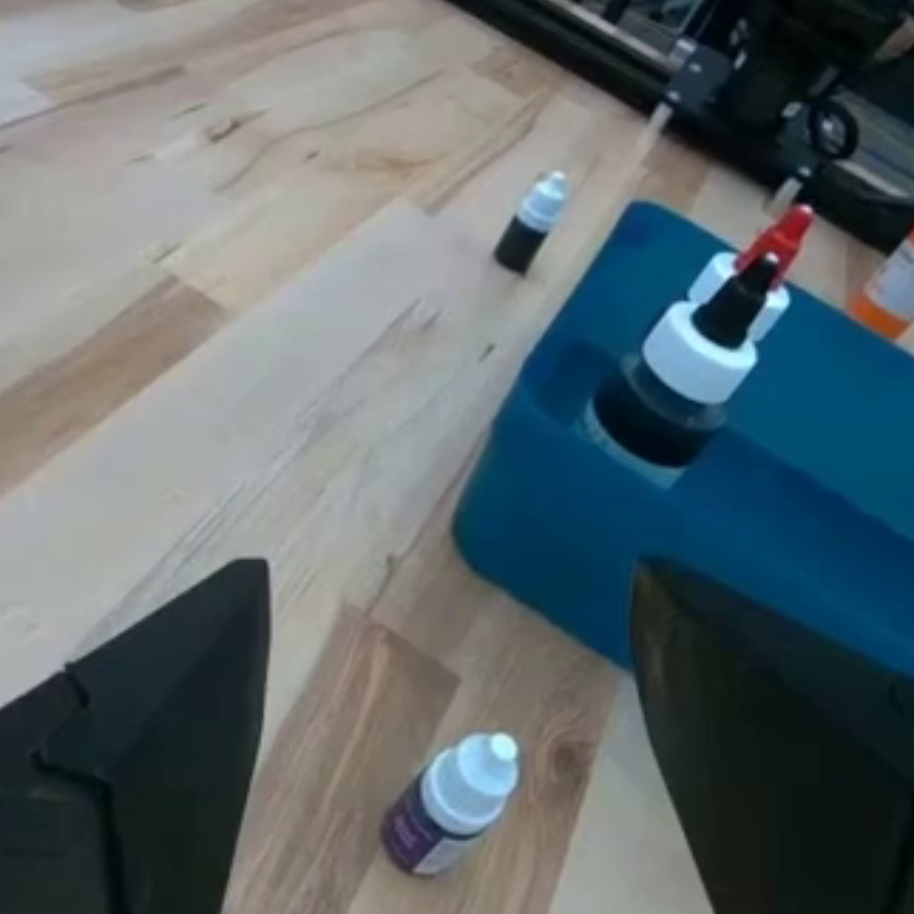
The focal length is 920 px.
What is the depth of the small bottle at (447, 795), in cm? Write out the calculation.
Physical size ≈ 1.8 cm
Edges: (421, 772), (484, 829)
Apparent size = sqrt((484 - 421)^2 + (829 - 772)^2) = 85 px
Distance = focal length * physical size / apparent size = 920 * 1.8 / 85 = 19.5 cm
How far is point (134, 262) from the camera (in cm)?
33.9
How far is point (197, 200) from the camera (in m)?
0.384
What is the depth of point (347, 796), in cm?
22.5
